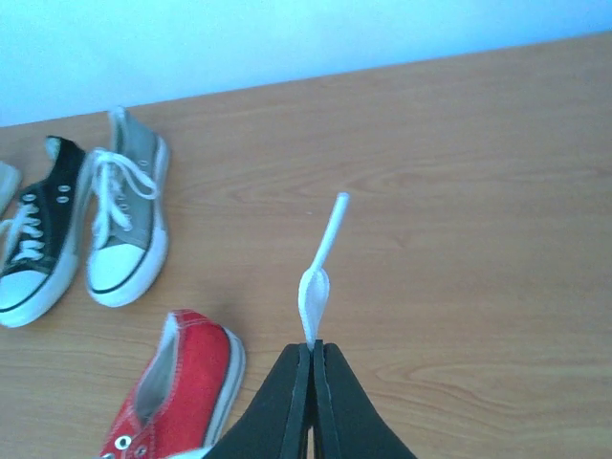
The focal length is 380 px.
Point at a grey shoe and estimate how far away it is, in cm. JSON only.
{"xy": [130, 229], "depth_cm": 40.3}
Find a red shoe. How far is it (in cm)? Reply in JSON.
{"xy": [175, 411], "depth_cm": 28.2}
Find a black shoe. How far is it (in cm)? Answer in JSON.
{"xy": [45, 229], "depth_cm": 44.8}
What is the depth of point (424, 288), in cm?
33.2
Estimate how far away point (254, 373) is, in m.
0.332
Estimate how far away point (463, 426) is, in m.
0.272
